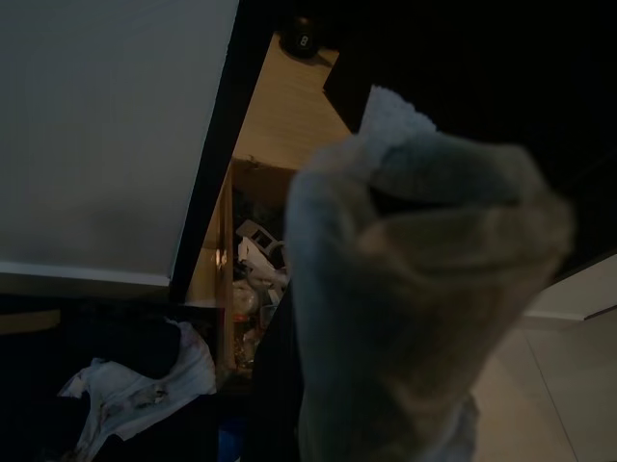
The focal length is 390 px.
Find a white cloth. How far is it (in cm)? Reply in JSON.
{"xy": [129, 401], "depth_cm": 62.6}
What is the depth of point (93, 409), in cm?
60.2
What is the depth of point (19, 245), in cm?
55.7
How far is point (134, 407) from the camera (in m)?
0.626
